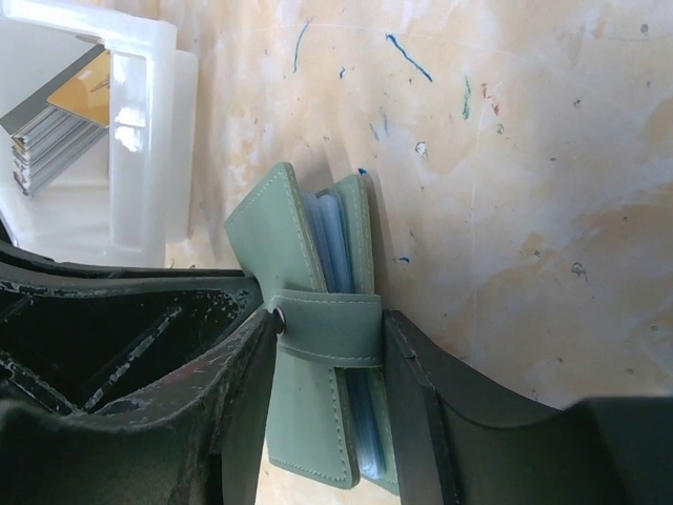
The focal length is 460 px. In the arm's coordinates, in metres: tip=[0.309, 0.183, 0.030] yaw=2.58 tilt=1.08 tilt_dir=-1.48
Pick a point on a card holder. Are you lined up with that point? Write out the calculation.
Card holder: pixel (328, 363)
Where the gripper would land if lowered vertically: (331, 318)
Error right in the picture ≈ 0.007 m
Error up in the picture ≈ -0.011 m
Picture right, in the arm's axes = (cos(yaw), sin(yaw)) = (cos(2.58), sin(2.58)) = (-0.846, 0.533)
Picture up, in the arm's axes = (-sin(yaw), cos(yaw)) = (-0.533, -0.846)
Move = error right × picture right + error up × picture up = 0.007 × (-0.846, 0.533) + (-0.011) × (-0.533, -0.846) = (0.000, 0.013) m
Goal = tip + move = (0.309, 0.183) + (0.000, 0.013) = (0.309, 0.196) m
Length of the move = √(0.000² + 0.013²) = 0.013 m
Lined up (within 0.02 m)? 0.013 < 0.02, so yes
